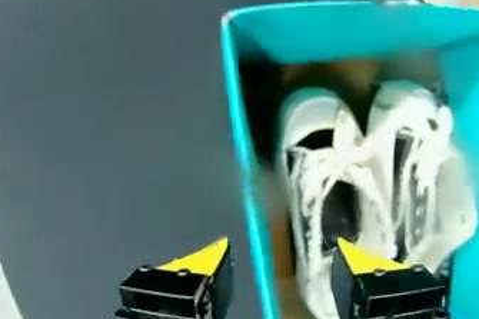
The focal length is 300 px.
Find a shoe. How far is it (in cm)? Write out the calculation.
Pixel: (336, 203)
Edges: (291, 212), (382, 196)
Span in pixels = sqrt((382 - 291)^2 + (212 - 196)^2) = 92 px
True span: about 8.7 cm
Distance from the camera = focal length * true span / span in pixels = 300 * 8.7 / 92 = 28.4 cm
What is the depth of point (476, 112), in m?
0.30
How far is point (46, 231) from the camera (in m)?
0.29
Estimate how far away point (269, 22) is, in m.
0.21
